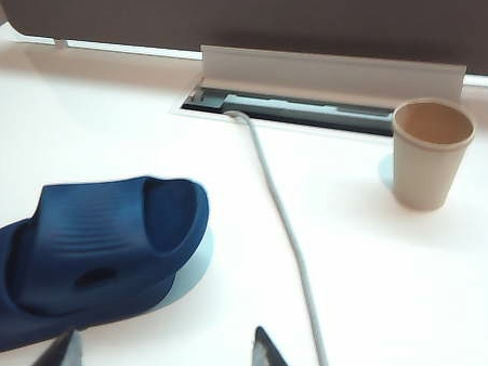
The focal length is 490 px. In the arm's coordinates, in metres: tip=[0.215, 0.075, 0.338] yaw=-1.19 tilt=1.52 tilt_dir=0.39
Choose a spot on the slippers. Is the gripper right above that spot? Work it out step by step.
Slippers: pixel (55, 256)
Spot straight below the gripper: below the image
Offset right in the image: about -0.150 m
Offset up in the image: about 0.223 m
Image right, in the arm's axes = (cos(yaw), sin(yaw)) = (cos(-1.19), sin(-1.19)) = (0.372, -0.928)
Image up, in the arm's axes = (-sin(yaw), cos(yaw)) = (0.928, 0.372)
Move = offset right * image right + offset up * image up = -0.150 * (0.372, -0.928) + 0.223 * (0.928, 0.372) = (0.151, 0.222) m
New position = tip + move = (0.215, 0.075) + (0.151, 0.222) = (0.366, 0.297) m
Distance to move = sqrt(0.151^2 + 0.222^2) = 0.268 m
Lined up (within 0.02 m)? 0.268 >= 0.02, so no
